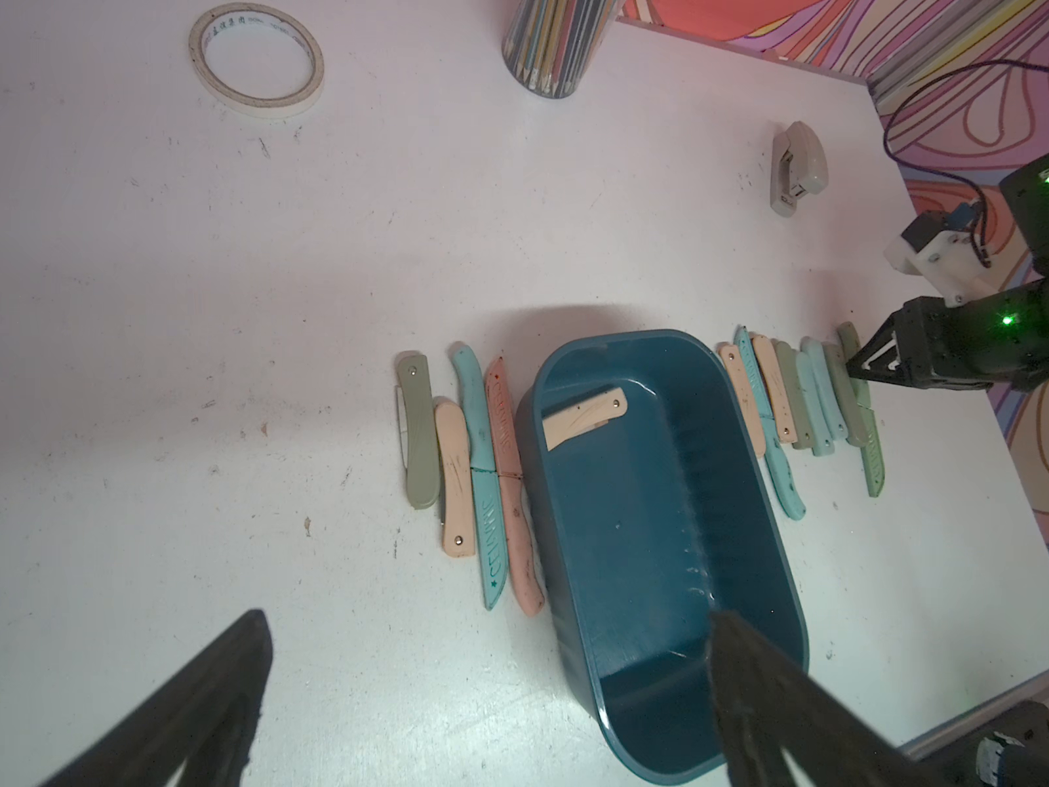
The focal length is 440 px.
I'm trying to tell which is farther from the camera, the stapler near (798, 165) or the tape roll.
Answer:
the stapler
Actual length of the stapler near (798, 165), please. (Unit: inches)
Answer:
3.4 inches
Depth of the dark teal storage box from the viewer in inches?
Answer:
13.5 inches
